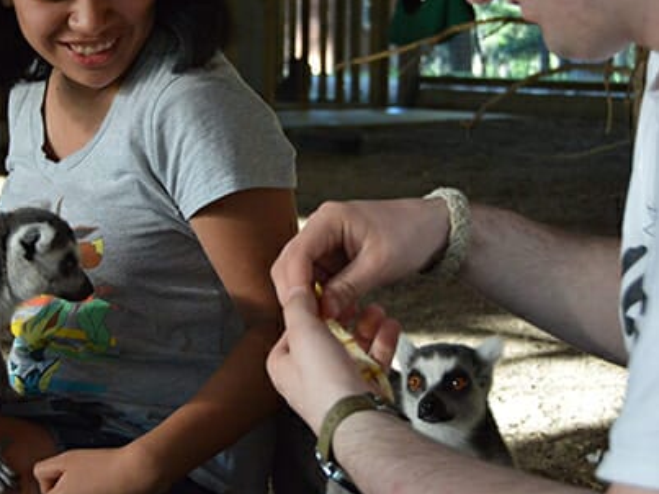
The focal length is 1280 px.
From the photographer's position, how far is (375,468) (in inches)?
38.8

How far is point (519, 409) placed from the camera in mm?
3206

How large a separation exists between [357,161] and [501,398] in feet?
15.6

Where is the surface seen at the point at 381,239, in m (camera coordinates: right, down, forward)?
(0.06, -0.01, 1.38)

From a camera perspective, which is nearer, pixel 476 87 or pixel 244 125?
pixel 244 125

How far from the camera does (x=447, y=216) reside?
4.78 ft

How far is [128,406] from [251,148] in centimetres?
39

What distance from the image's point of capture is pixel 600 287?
56.6 inches

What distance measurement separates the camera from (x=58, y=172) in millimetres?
1855

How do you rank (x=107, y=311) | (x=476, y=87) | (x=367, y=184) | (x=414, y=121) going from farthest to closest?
(x=476, y=87) → (x=414, y=121) → (x=367, y=184) → (x=107, y=311)

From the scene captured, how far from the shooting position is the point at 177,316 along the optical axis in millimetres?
1762

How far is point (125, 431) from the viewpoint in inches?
65.8

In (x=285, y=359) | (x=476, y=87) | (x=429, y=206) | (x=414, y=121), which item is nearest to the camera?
(x=285, y=359)

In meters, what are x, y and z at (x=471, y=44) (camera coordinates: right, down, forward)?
(1.41, -2.01, 12.76)

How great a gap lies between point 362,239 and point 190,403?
358 mm

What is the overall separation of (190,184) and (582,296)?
1.72 ft

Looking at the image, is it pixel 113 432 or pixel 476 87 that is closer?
pixel 113 432

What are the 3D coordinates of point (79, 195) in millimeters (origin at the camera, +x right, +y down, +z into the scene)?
(-357, -73, 1808)

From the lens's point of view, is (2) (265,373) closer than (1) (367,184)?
Yes

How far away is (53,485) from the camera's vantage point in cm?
157

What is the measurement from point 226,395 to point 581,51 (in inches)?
28.9

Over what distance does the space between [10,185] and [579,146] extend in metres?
7.39

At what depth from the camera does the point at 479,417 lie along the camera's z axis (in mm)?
2404
